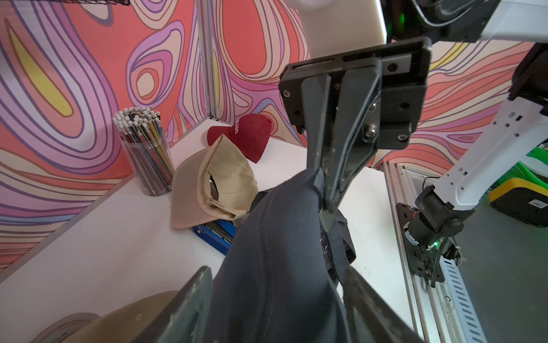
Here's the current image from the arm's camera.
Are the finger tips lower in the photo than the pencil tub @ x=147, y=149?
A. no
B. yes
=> B
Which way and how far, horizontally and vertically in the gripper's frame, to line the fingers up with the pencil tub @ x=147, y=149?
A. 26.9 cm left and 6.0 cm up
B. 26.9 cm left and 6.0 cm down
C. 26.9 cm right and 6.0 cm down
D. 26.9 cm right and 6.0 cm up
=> B
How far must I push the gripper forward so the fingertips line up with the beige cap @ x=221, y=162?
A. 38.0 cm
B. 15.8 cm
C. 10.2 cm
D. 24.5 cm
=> A
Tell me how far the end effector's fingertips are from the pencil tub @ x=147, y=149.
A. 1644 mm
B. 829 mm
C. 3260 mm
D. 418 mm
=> D
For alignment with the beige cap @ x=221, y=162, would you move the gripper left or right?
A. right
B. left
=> B
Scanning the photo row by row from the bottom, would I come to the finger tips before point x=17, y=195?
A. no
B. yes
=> B
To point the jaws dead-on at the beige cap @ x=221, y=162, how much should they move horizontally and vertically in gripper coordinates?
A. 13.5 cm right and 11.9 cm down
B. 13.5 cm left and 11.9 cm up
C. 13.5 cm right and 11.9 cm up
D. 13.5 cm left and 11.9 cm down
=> D
